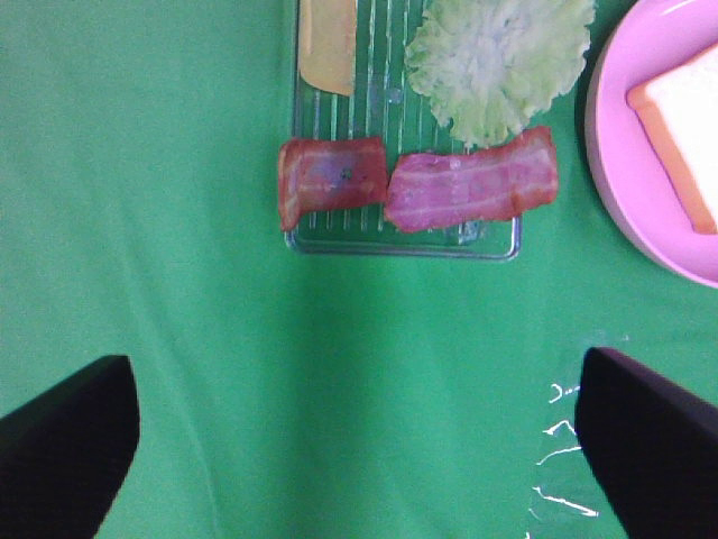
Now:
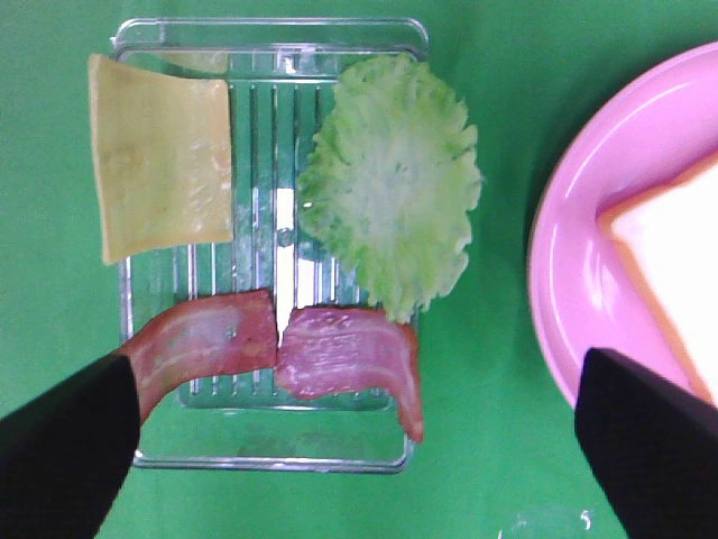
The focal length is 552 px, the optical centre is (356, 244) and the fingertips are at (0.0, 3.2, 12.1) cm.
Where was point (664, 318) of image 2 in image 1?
[680, 160]
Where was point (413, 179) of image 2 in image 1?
[525, 25]
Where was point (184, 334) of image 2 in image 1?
[312, 168]
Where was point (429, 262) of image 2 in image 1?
[546, 76]
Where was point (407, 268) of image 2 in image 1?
[519, 93]
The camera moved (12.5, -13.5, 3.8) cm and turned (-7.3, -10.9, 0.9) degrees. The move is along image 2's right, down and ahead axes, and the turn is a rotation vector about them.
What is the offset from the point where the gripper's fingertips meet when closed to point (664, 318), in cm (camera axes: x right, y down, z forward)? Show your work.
Same point in image 1: (680, 160)
Lens distortion: small
With the camera's turn undone = (680, 160) rotated by (7.3, 10.9, -0.9) degrees = (853, 60)
Disparity in y = 60 − 318 = -258 px
Pixels from centre = 60 − 244 = -184 px
Depth = (focal length × move down − pixels from centre × move ahead) ÷ disparity = (552 × (-13.5) − (-184) × 3.8) ÷ (-258) = (-7452 − (-699.2)) ÷ (-258) = -6752.8 ÷ (-258) = 26.2 cm
Right of the camera ≈ 14.4 cm
Down from the camera ≈ 3.5 cm
From the fingertips = (right, down, depth) − fingertips = (14.4, 3.5, 26.2) − (0.0, 3.2, 12.1) = (14.4, 0.3, 14.1) cm
If I closed now, would that point be between the fingertips? no
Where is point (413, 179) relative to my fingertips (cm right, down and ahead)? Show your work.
Same point in image 1: (525, 25)
Lens distortion: small
With the camera's turn undone = (525, 25) rotated by (7.3, 10.9, -0.9) degrees = (660, -89)
Disparity in y = -89 − 179 = -268 px
Pixels from centre = -89 − 244 = -333 px
Depth = (focal length × move down − pixels from centre × move ahead) ÷ disparity = (552 × (-13.5) − (-333) × 3.8) ÷ (-268) = (-7452 − (-1265.4)) ÷ (-268) = -6186.6 ÷ (-268) = 23.1 cm
Right of the camera = (x − centre x) × depth ÷ focal length = (413 − 356) × 23.1 ÷ 552 = 2.4 cm
Down from the camera = (y − centre y) × depth ÷ focal length = (179 − 244) × 23.1 ÷ 552 = -2.7 cm
From the fingertips = (right, down, depth) − fingertips = (2.4, -2.7, 23.1) − (0.0, 3.2, 12.1) = (2.4, -5.9, 11.0) cm
If I closed now, would that point be between the fingertips? no
